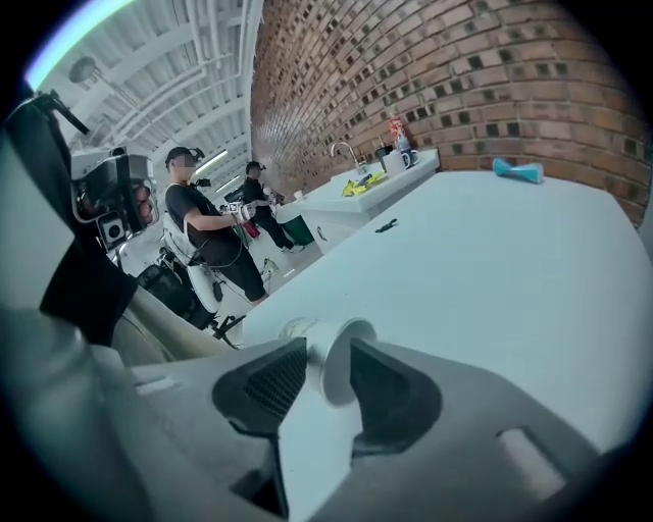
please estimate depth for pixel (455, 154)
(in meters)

0.447 meters

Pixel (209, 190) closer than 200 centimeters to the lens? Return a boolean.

false

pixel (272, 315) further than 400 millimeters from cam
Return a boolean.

false

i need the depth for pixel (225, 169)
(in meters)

3.613 meters

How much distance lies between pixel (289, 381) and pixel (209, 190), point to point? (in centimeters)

541.6 centimeters

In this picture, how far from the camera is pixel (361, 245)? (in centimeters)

32.5 centimeters

